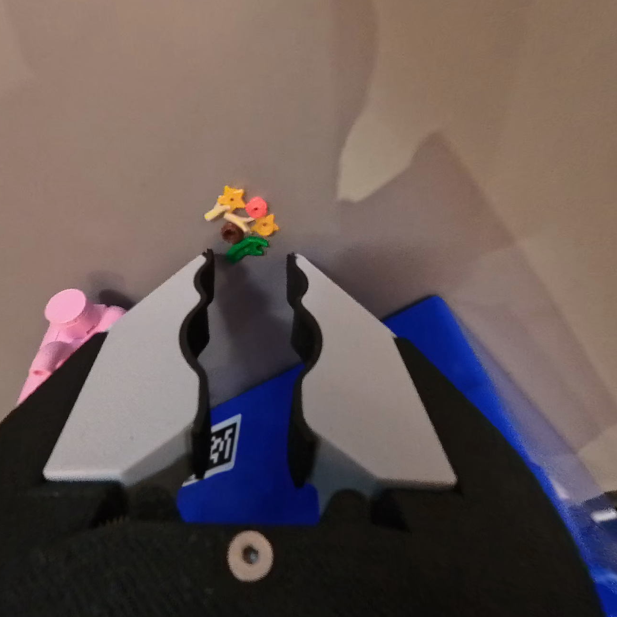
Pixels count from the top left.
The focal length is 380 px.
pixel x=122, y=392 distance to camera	0.07 m
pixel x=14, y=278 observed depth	0.15 m
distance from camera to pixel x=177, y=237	0.14 m
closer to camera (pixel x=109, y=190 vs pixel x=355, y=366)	pixel x=355, y=366
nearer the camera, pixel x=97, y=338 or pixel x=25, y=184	pixel x=97, y=338
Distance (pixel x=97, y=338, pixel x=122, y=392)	0.02 m
